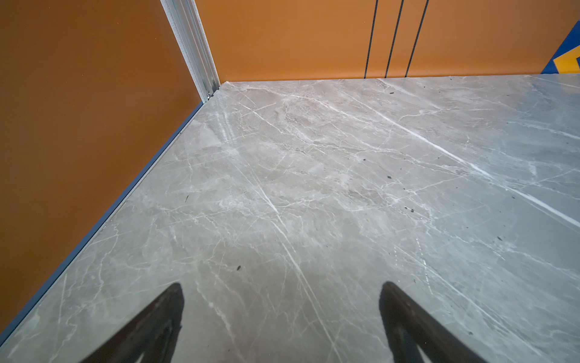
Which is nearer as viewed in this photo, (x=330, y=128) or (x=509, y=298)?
(x=509, y=298)

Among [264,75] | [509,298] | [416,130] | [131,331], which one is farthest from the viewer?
[264,75]

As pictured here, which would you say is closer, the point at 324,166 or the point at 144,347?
the point at 144,347

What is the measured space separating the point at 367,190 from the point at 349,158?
4.8 cm

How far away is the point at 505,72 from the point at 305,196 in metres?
0.42

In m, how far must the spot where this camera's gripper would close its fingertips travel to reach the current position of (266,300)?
0.07

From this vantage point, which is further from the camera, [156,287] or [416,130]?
[416,130]

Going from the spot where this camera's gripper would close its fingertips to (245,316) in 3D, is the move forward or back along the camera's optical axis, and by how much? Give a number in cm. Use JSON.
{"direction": "forward", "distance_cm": 5.7}

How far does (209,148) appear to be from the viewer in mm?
292

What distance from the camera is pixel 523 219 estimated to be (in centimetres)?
17.2

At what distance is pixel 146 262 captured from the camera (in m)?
0.19

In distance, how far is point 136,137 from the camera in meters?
0.32

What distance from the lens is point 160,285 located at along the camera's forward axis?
17.4cm

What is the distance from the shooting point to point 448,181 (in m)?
0.20

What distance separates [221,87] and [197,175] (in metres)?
0.23

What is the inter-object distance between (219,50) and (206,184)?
1.022ft

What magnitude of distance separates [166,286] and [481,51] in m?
0.54

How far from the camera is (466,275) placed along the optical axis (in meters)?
0.15

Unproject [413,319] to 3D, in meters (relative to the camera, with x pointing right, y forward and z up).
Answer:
(0.047, 0.074, -0.048)

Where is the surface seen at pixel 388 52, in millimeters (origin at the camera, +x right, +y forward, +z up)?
(189, 366, 211)

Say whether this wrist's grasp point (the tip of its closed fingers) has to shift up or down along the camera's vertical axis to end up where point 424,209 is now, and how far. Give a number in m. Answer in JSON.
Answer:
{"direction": "up", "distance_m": 0.023}

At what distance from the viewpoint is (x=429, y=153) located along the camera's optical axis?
23.2 cm

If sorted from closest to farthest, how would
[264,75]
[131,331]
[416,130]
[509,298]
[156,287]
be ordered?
[131,331], [509,298], [156,287], [416,130], [264,75]

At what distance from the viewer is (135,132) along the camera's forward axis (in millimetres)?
319

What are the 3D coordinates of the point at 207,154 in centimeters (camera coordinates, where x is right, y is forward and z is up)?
(-10.5, 28.2, 3.0)

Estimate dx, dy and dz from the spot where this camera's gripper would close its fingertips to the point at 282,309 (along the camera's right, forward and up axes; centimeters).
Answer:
(0.0, 5.7, -4.1)

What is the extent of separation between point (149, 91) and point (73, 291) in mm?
282
